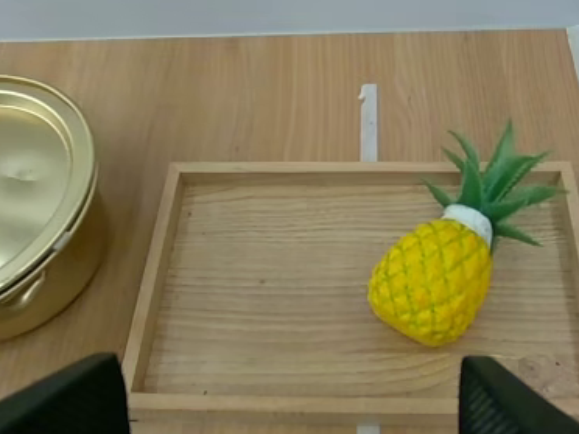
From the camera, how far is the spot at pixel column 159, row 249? 37.5 cm
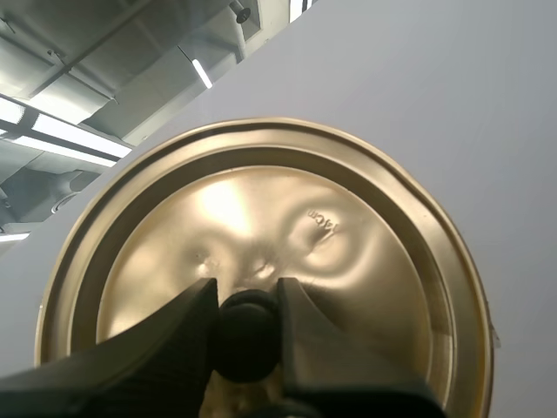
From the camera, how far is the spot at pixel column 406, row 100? 30.4 cm
